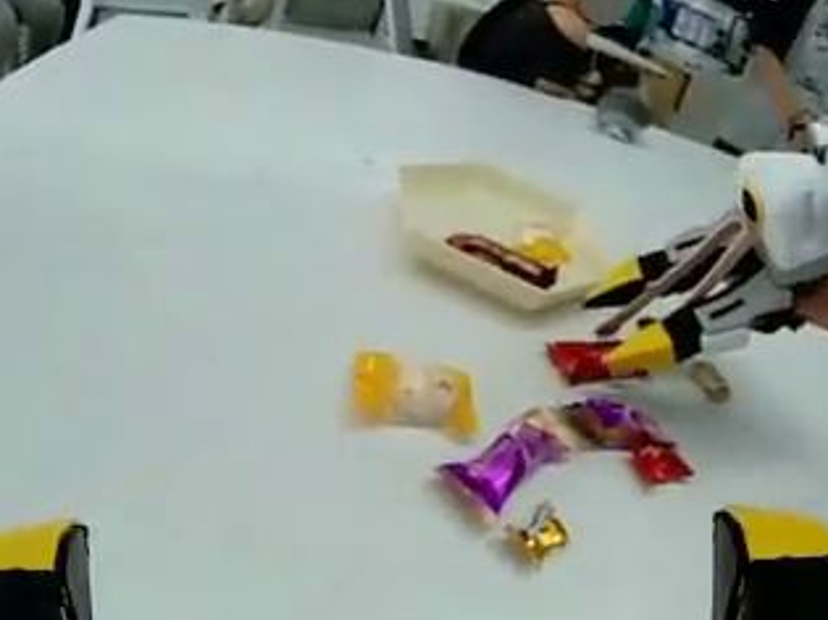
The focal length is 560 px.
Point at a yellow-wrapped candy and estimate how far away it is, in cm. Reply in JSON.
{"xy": [395, 392], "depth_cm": 29.5}
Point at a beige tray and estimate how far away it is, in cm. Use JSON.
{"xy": [448, 198], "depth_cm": 53.3}
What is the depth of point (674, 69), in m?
3.937
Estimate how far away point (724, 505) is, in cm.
28.7
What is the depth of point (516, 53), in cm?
113.2
